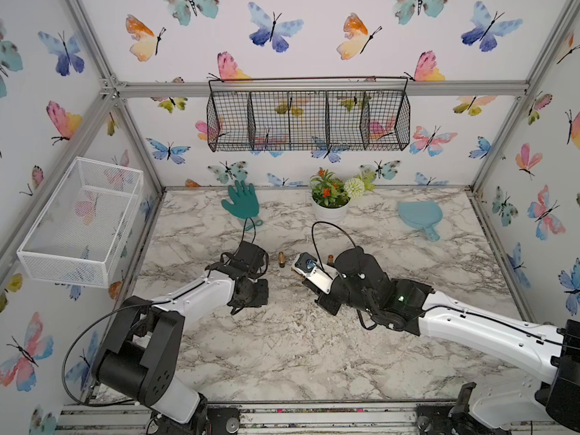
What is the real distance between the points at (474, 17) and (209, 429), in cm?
116.8
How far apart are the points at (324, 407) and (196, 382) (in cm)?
31.6
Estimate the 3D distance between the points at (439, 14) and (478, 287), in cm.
74.8
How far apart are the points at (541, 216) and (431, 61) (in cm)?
53.1
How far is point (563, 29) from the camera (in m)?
0.821
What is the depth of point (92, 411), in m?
0.780
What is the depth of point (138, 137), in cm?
108.1
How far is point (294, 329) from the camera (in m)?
0.902
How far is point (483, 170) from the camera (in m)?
1.190
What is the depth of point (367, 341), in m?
0.879
